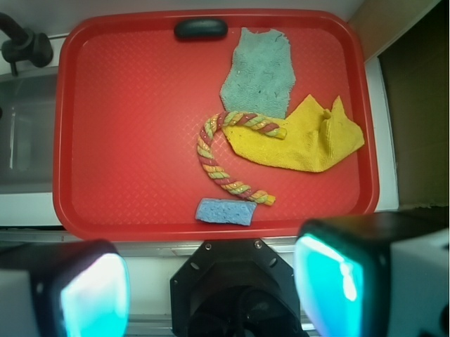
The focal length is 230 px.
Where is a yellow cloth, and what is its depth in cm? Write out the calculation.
Pixel: (309, 140)
Edges: (247, 159), (350, 120)
Span in the image = sqrt((350 - 247)**2 + (159 - 120)**2) = 110 px
Physical span ~ 13.8 cm
Distance = focal length * physical span / span in the image = 230 * 13.8 / 110 = 28.9 cm
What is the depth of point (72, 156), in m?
0.286
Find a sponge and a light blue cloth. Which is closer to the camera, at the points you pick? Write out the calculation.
Sponge: pixel (225, 210), depth ~ 26.4 cm
Light blue cloth: pixel (260, 70), depth ~ 29.5 cm
Comparison: 26.4 < 29.5
Closer: sponge
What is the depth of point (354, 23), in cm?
29.7
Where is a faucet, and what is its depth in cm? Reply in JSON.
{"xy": [24, 46], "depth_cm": 26.9}
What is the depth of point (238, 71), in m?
0.294
